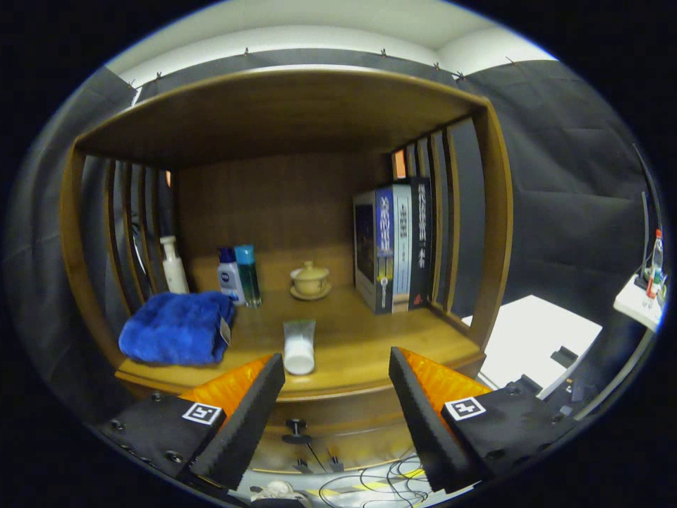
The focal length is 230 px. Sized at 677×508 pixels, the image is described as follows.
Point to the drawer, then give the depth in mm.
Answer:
(336, 420), 222 mm

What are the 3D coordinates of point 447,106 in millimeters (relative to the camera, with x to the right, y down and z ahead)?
(141, -222, 214)

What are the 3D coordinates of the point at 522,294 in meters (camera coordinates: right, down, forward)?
(1.046, 0.248, 0.981)

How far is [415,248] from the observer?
38.3cm

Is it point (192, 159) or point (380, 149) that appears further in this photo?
point (380, 149)

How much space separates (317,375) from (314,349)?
0.06 m

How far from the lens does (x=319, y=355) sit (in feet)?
0.95

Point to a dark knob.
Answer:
(296, 426)

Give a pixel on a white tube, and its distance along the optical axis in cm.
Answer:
[300,346], 26.3 cm

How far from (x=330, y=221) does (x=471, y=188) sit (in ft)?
2.71

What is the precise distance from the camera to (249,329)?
0.36 m

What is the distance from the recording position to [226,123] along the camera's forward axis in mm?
249

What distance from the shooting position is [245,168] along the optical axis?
1.569 feet

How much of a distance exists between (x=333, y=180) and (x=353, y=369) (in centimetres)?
45.0

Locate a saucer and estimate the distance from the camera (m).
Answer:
(319, 295), 0.483 m

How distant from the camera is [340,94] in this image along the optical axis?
0.21 metres

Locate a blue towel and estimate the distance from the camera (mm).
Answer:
(178,328), 245 mm

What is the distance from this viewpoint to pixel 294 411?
207 mm

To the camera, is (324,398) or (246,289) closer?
(324,398)

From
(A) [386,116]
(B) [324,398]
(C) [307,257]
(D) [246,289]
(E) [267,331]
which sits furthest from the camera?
(C) [307,257]

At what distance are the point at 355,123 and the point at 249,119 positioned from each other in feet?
0.53

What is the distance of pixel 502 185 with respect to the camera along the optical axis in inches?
8.14

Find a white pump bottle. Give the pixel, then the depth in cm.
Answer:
[173,267], 38.8 cm
